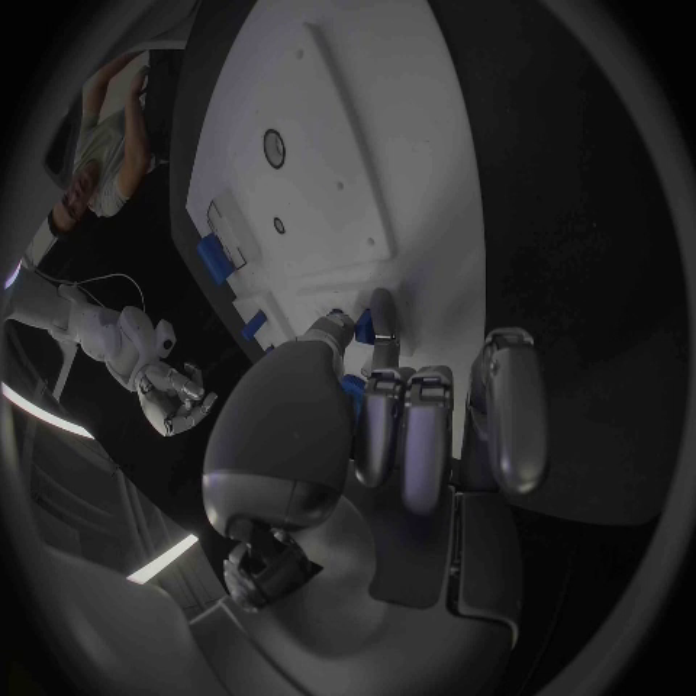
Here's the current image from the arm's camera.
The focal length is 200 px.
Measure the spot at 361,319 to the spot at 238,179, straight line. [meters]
0.158
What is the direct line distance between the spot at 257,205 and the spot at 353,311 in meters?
0.110
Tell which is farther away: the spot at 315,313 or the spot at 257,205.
spot at 315,313
